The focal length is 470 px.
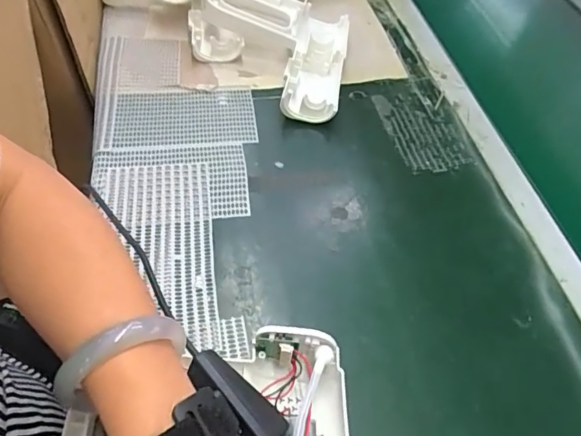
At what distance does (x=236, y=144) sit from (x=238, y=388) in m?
0.28

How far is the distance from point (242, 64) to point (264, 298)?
1.130 ft

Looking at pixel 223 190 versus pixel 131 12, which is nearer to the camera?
pixel 223 190

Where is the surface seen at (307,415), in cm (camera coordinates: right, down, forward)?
(1.1, 13.0, 31.1)

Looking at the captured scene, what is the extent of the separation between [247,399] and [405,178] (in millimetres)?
294

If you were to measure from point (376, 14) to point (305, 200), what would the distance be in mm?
417

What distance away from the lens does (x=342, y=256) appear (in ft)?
1.39

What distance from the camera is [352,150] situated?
513 mm

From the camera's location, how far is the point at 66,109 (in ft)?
1.72

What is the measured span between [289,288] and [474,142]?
0.930 feet

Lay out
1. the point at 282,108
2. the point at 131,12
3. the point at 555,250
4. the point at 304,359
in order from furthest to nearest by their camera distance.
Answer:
the point at 131,12 → the point at 282,108 → the point at 555,250 → the point at 304,359

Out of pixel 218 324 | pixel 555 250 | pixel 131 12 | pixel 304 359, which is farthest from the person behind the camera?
pixel 131 12

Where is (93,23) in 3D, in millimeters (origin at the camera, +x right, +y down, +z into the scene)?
(-254, -251, 601)

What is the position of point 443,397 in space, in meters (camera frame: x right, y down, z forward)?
(0.117, 0.137, 0.360)

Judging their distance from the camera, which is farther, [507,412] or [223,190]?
[223,190]

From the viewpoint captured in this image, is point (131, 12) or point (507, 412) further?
point (131, 12)

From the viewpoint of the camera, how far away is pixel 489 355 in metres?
0.38

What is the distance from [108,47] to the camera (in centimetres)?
60.2

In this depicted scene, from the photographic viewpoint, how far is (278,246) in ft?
1.40

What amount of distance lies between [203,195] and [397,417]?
262mm

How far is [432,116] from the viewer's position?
55.2 centimetres

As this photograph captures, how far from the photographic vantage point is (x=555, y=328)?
39.5cm

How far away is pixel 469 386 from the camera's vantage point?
364 millimetres
